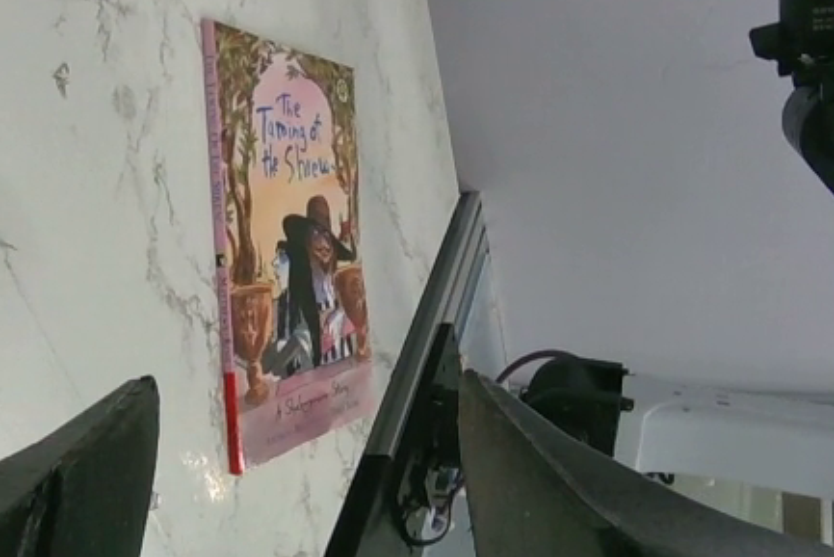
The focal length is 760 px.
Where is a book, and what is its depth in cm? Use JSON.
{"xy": [280, 103], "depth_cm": 36.6}
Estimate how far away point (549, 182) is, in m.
0.780
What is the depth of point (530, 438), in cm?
10.6
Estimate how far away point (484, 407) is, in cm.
12.8
